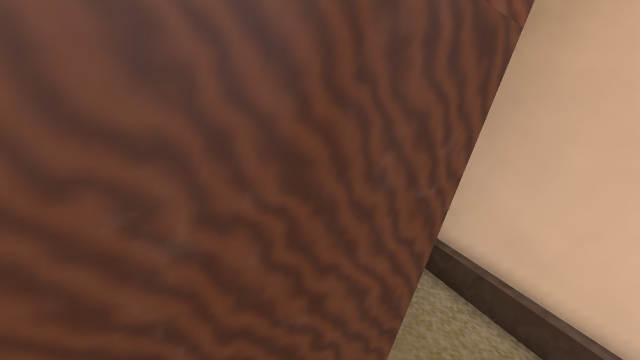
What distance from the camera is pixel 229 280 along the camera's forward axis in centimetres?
19.5

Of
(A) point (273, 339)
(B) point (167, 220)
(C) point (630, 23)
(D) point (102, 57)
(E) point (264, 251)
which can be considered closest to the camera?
(D) point (102, 57)

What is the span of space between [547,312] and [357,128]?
0.657 m

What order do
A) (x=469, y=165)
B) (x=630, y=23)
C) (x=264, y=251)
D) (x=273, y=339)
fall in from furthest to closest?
1. (x=469, y=165)
2. (x=630, y=23)
3. (x=273, y=339)
4. (x=264, y=251)

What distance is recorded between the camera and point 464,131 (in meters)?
0.275

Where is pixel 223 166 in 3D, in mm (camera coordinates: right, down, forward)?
(-55, -8, 160)

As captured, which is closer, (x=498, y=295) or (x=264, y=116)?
(x=264, y=116)

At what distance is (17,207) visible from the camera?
12.0cm

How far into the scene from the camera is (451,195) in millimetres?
311

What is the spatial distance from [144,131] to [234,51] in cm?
5.8

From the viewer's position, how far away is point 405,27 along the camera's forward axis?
0.620 ft

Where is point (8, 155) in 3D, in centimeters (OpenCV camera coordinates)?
(-12.3, -1.0, 11.2)

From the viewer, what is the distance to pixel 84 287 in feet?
0.481

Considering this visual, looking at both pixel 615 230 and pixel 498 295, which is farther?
pixel 498 295

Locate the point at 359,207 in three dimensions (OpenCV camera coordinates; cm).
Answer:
(3.3, 2.3, 23.7)

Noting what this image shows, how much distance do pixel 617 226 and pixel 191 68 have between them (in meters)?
0.710

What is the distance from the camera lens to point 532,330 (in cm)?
57.8

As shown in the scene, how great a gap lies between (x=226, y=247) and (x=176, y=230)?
0.034 m

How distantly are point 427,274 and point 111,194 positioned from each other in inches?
30.50

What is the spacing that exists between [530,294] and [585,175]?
0.272 metres

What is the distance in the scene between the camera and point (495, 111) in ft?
2.197

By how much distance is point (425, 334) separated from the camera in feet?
1.839

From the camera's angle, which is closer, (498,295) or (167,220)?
(167,220)
